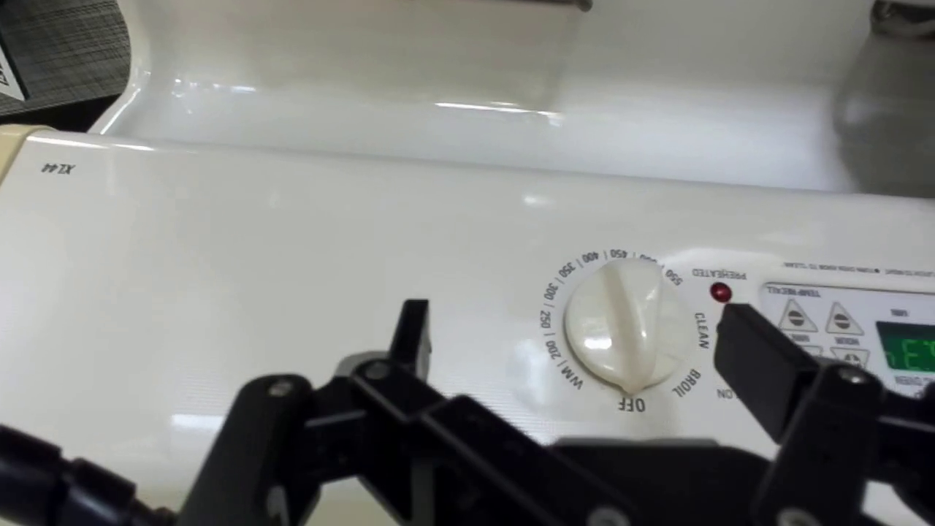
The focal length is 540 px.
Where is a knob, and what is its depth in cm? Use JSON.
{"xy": [628, 318], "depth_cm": 22.1}
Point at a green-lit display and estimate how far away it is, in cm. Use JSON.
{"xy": [907, 338], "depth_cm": 23.3}
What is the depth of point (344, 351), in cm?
21.6
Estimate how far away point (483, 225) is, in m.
0.247
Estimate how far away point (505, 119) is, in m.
0.391
